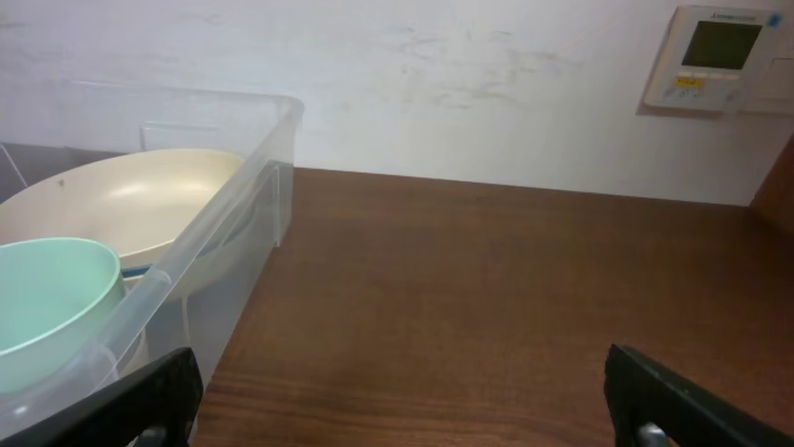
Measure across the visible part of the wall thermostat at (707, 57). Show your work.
Actual size ≈ 14.4 cm
Edges: (660, 54), (768, 62)
Apparent size = √((768 − 660)² + (62 − 54)²) = 108 px
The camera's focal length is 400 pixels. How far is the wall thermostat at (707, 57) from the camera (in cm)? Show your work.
Distance = focal length × actual size ÷ apparent size = 400 × 14.4 ÷ 108 = 53.3 cm
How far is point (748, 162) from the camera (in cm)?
59.4
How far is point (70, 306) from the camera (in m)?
0.195
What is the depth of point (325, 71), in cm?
55.8
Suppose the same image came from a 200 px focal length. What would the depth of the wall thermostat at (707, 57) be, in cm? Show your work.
Distance = focal length × actual size ÷ apparent size = 200 × 14.4 ÷ 108 = 26.7 cm
